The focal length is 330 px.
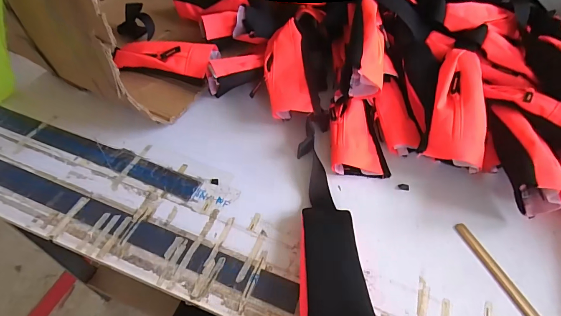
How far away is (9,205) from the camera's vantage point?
51.0cm

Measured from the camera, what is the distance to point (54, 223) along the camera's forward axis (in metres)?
0.49

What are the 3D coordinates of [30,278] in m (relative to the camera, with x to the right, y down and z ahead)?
(-0.853, 0.411, 1.142)

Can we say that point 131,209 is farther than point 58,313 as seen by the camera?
No

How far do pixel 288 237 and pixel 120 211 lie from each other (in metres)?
0.26

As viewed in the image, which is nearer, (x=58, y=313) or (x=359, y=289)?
(x=359, y=289)

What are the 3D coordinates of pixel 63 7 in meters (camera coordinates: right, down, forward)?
(-0.291, -0.202, 0.442)

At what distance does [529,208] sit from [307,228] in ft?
1.15

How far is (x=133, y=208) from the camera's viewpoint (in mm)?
512

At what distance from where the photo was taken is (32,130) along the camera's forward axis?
60.4cm

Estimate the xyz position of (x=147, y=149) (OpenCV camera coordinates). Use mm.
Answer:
(-238, -16, 592)

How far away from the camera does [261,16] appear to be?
0.69 m

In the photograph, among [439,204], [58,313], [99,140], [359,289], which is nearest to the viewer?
[359,289]

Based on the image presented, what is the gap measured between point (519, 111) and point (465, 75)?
10.7 centimetres

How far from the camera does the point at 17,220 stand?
1.620 feet

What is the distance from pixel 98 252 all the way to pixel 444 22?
69.8 centimetres

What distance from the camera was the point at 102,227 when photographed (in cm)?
49.2

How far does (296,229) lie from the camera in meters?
0.50

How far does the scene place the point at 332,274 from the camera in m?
0.42

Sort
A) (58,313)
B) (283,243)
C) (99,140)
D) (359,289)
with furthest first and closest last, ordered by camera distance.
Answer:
(58,313), (99,140), (283,243), (359,289)

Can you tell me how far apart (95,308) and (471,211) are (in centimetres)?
114.5

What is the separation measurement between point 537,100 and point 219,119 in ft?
1.82

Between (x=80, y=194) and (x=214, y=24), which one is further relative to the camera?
(x=214, y=24)
